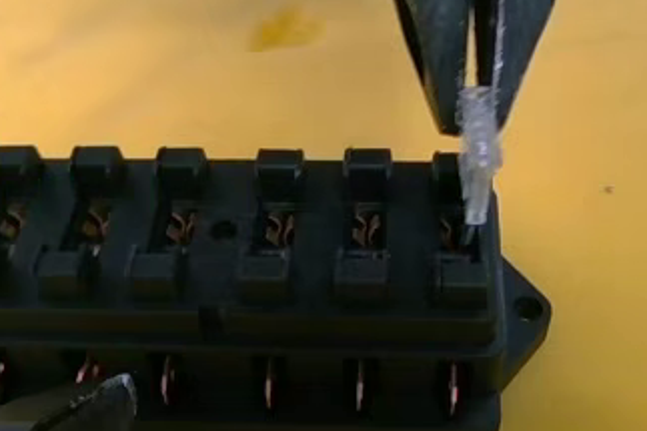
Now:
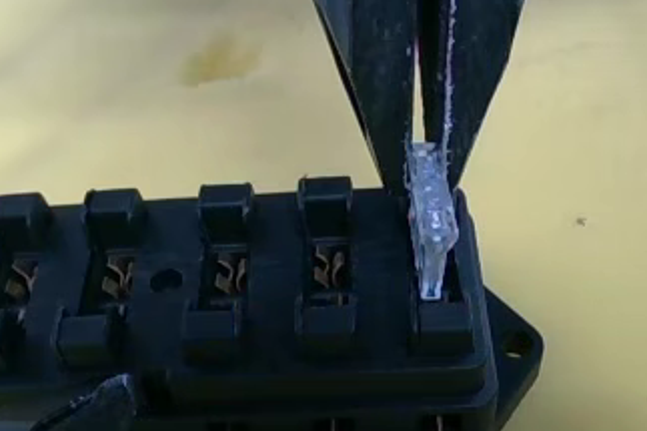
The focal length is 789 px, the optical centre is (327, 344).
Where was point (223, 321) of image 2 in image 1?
[273, 266]
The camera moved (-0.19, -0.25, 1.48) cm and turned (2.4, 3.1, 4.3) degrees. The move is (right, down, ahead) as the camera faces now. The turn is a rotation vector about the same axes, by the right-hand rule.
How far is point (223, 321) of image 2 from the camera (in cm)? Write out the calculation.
In image 1: (273, 266)
Lens distortion: small
With the camera's turn undone = (273, 266) rotated by (-2.4, -3.1, -4.3) degrees = (226, 305)
Shift in y = 305 − 321 = -16 px
Pixels from centre = 305 − 344 = -39 px
Depth = (focal length × move down − pixels from centre × move ahead) / shift = (789 × (-0.25) − (-39) × 1.48) / (-16) = (-197.25 − (-57.72)) / (-16) = -139.53 / (-16) = 8.7 cm
